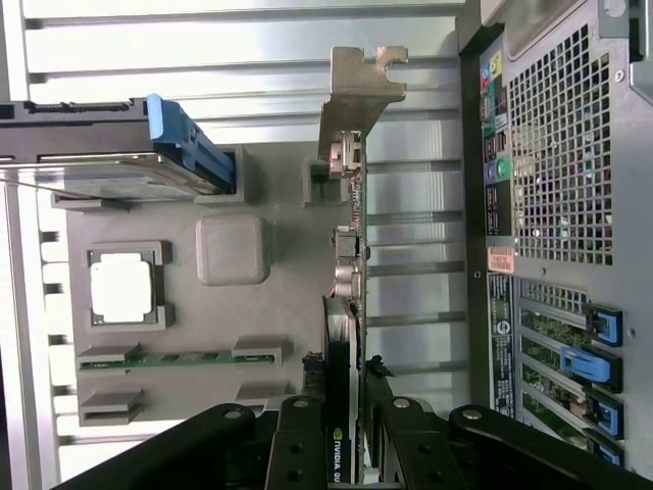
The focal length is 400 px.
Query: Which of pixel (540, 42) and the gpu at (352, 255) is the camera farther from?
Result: Probably pixel (540, 42).
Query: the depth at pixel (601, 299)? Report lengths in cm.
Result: It's 18 centimetres away.
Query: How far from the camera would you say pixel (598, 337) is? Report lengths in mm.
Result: That's 182 millimetres.
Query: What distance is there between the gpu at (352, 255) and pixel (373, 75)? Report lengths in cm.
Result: I'd say 6 centimetres.
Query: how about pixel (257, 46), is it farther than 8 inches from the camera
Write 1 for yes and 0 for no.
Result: 1
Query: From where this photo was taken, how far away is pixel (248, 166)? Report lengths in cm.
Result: Its depth is about 29 centimetres.
